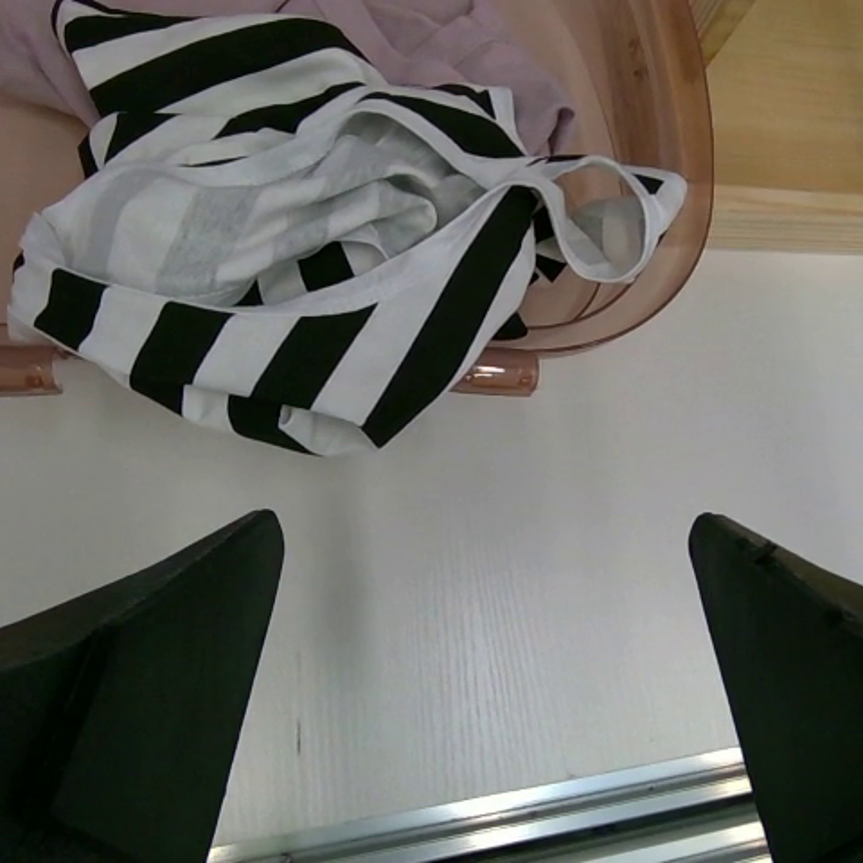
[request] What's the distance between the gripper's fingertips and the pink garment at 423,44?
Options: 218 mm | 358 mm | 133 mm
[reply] 358 mm
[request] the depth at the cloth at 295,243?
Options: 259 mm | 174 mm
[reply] 259 mm
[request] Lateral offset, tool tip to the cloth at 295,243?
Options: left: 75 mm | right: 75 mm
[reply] left: 75 mm
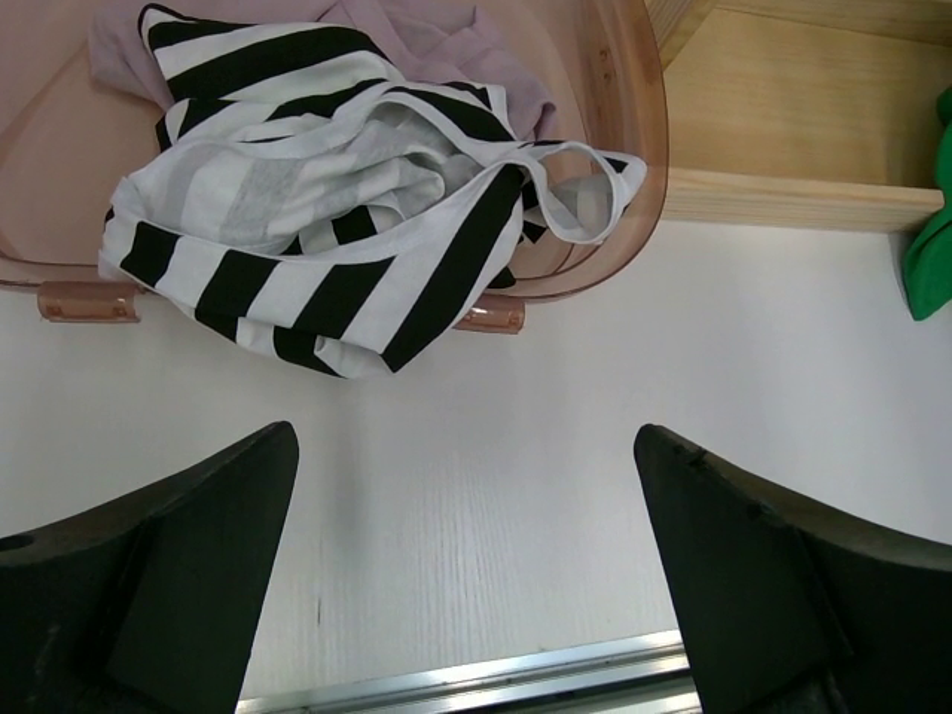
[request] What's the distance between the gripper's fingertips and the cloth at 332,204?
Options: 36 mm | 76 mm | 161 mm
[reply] 161 mm
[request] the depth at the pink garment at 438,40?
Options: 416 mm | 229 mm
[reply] 416 mm
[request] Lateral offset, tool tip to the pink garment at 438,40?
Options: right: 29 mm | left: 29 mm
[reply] left: 29 mm
